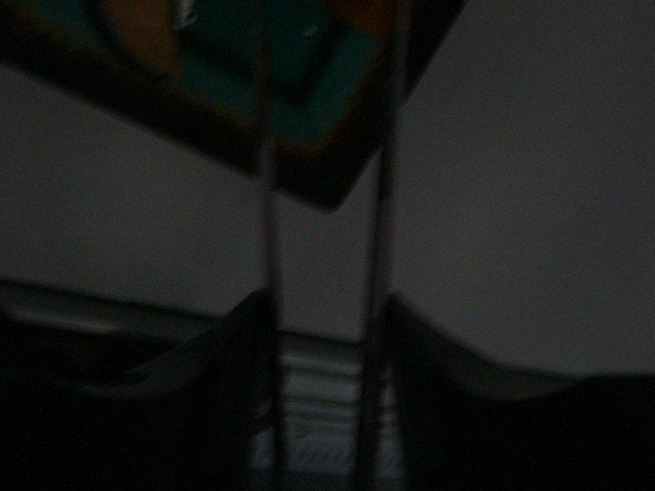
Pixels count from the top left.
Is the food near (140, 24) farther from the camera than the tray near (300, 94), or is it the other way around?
The tray
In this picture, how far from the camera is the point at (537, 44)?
23.8cm
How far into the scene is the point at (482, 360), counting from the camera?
8.5cm
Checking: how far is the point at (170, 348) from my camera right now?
28.9cm
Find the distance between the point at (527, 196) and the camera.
28.4cm
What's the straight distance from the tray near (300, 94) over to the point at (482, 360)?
17.8cm
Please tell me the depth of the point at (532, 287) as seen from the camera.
32.2cm
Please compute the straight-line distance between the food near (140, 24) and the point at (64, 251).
14.4cm
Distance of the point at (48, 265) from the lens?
25.6cm
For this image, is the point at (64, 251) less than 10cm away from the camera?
No
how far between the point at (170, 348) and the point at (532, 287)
27.5cm
